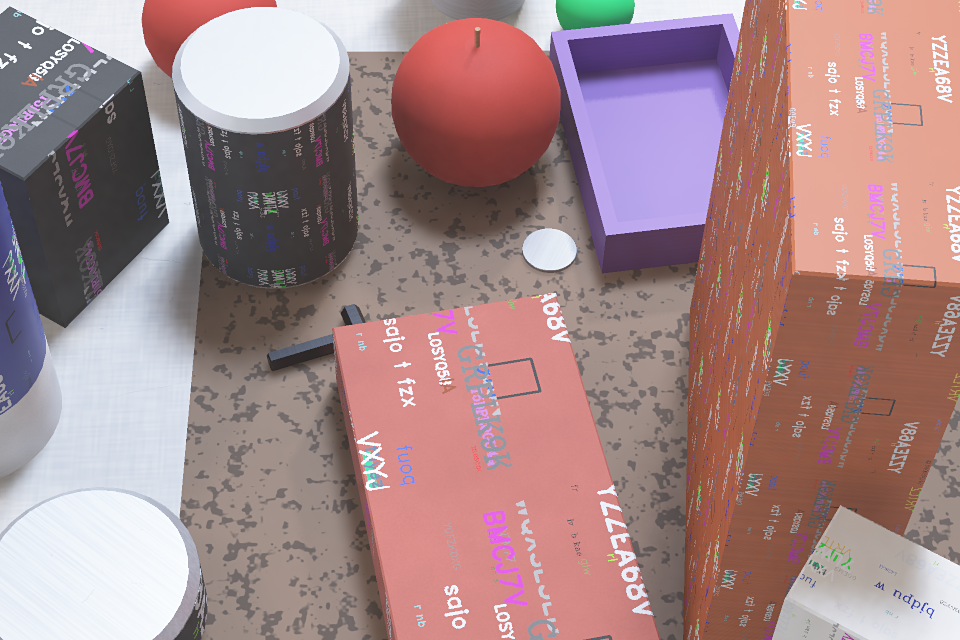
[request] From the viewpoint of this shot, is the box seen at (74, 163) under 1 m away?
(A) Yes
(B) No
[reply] (A)
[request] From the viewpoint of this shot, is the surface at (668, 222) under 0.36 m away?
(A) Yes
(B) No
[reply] (B)
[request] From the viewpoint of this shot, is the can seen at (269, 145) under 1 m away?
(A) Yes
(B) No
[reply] (A)
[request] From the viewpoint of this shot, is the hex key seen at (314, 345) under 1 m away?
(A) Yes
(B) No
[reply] (A)
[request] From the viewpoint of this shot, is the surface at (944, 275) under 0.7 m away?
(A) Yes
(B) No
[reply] (A)
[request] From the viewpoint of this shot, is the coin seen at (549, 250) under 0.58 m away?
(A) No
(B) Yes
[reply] (A)
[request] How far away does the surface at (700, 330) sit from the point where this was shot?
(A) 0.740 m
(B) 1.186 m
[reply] (A)
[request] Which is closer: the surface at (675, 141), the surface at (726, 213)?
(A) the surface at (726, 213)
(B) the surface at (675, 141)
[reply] (A)
